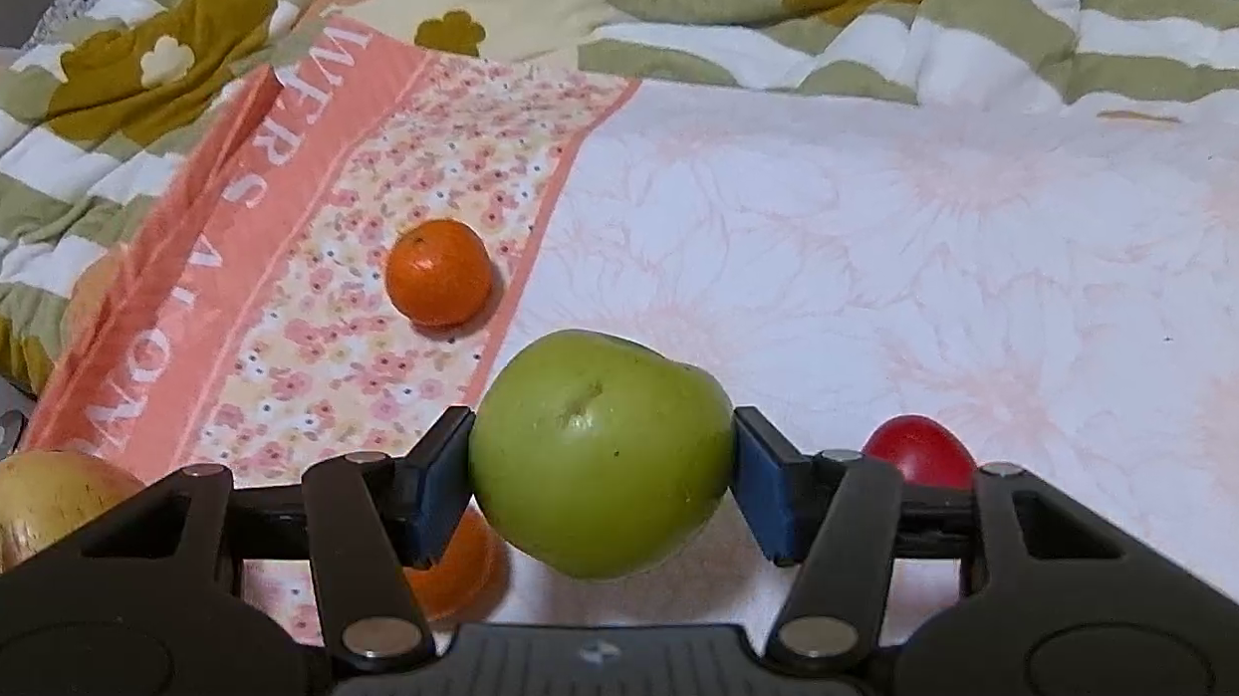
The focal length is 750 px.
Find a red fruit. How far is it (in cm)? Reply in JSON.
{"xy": [915, 444], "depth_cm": 16.1}
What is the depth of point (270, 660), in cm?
5.1
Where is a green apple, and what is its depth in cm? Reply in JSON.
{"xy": [600, 444], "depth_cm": 11.2}
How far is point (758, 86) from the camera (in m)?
0.573
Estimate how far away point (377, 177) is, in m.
0.307
